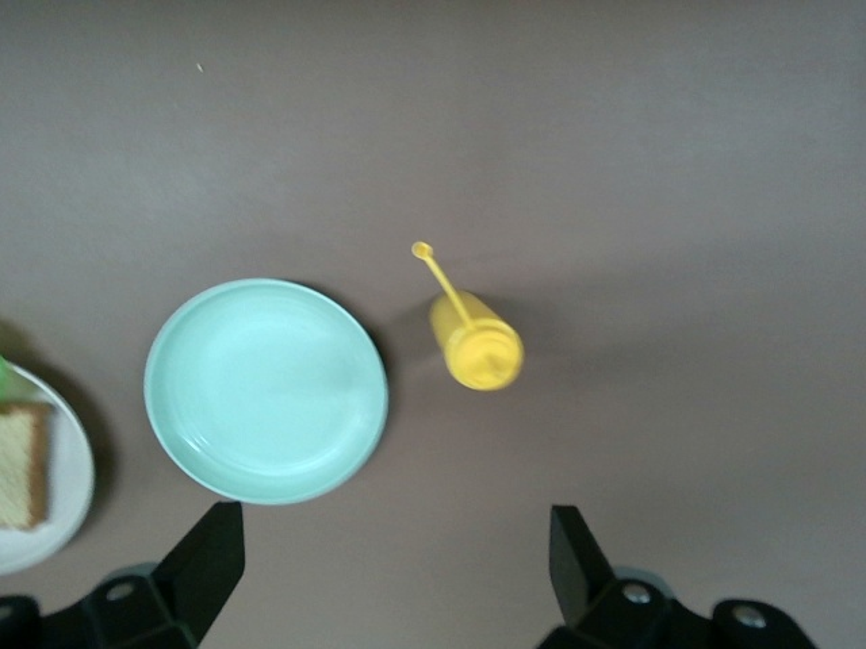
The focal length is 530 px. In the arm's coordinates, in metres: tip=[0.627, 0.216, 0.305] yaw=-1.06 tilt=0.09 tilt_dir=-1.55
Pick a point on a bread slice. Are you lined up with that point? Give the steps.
Bread slice: pixel (22, 419)
Where the gripper would land: (393, 340)
Offset right in the image ≈ -0.307 m
Offset up in the image ≈ -0.054 m
Image right, in the arm's axes = (cos(yaw), sin(yaw)) = (cos(-1.06), sin(-1.06)) = (0.489, -0.872)
Image up, in the arm's axes = (-sin(yaw), cos(yaw)) = (0.872, 0.489)
Move = offset right × image right + offset up × image up = -0.307 × (0.489, -0.872) + (-0.054) × (0.872, 0.489) = (-0.197, 0.241) m
Goal = tip + move = (0.627, 0.216) + (-0.197, 0.241) = (0.430, 0.457) m
Distance to move = √((-0.197)² + 0.241²) = 0.311 m
Lined up (within 0.02 m)? 0.311 ≥ 0.02, so no
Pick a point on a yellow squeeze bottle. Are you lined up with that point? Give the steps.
Yellow squeeze bottle: pixel (482, 348)
Where the gripper would land: (393, 340)
Offset right in the image ≈ 0.053 m
Offset up in the image ≈ 0.021 m
Image right, in the arm's axes = (cos(yaw), sin(yaw)) = (cos(-1.06), sin(-1.06)) = (0.489, -0.872)
Image up, in the arm's axes = (-sin(yaw), cos(yaw)) = (0.872, 0.489)
Move = offset right × image right + offset up × image up = 0.053 × (0.489, -0.872) + 0.021 × (0.872, 0.489) = (0.044, -0.036) m
Goal = tip + move = (0.627, 0.216) + (0.044, -0.036) = (0.671, 0.180) m
Distance to move = √(0.044² + (-0.036)²) = 0.057 m
Lined up (within 0.02 m)? 0.057 ≥ 0.02, so no
